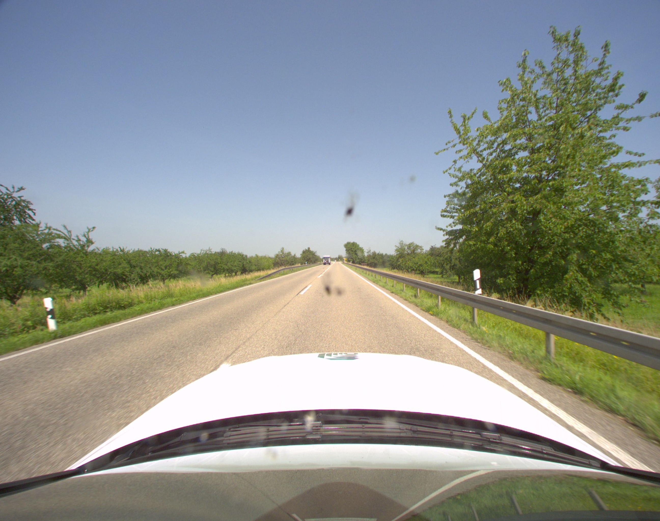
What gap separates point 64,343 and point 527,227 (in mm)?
13086

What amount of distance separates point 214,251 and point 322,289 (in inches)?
1359

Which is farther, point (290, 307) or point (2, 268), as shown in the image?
point (2, 268)

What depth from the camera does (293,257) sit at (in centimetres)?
6319

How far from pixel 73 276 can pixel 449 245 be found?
27.4 m

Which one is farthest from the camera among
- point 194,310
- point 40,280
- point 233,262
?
point 233,262

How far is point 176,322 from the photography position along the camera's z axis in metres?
6.34

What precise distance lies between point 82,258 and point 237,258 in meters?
34.3

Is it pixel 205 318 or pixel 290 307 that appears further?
pixel 290 307

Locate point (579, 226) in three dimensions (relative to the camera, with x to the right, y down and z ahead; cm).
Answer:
(773, -102, 780)

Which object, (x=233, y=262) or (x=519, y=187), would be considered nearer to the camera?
(x=519, y=187)

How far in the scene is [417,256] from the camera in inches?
2701

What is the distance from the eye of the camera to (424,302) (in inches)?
313

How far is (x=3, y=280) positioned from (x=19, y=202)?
50.6 ft

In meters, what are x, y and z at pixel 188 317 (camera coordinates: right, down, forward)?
(-4.05, 1.59, 6.82)

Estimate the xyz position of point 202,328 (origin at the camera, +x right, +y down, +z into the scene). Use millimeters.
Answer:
(-3029, 1573, 5650)

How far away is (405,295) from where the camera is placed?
32.5 feet

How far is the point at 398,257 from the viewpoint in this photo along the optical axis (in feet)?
231

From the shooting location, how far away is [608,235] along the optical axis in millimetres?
7586

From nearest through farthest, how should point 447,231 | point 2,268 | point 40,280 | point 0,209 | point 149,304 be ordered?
point 149,304
point 447,231
point 2,268
point 40,280
point 0,209

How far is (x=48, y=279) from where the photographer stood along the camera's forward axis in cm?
1654

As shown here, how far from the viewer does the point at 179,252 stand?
32508 mm

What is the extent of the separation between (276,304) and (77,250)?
24103mm
